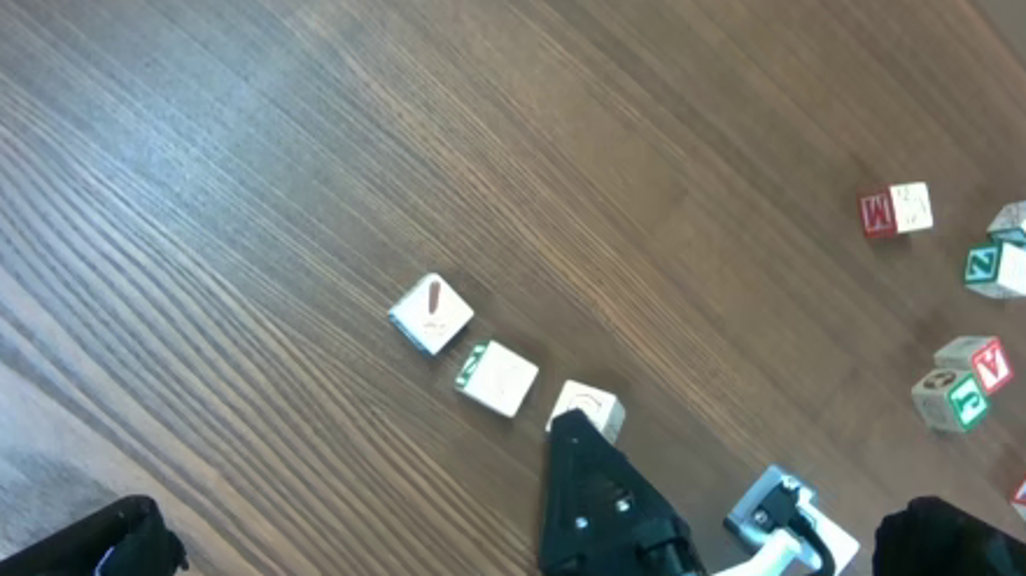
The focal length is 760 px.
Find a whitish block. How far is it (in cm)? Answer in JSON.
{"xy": [495, 381], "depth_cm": 39.0}
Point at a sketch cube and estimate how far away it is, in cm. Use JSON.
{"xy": [1001, 264], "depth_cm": 50.7}
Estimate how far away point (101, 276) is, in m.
0.364
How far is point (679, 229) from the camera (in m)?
0.464
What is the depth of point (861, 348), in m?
0.500
